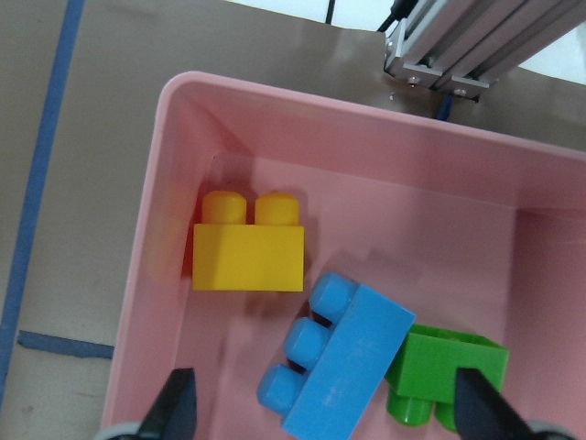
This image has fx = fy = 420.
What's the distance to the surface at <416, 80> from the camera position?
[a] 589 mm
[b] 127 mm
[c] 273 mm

[c] 273 mm

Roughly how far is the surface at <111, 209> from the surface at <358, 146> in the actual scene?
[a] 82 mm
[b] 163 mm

[b] 163 mm

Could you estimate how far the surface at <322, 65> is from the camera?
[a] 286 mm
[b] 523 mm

[a] 286 mm

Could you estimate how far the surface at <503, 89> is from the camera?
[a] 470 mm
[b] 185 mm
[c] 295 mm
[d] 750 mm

[c] 295 mm

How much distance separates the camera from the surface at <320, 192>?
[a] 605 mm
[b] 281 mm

[b] 281 mm

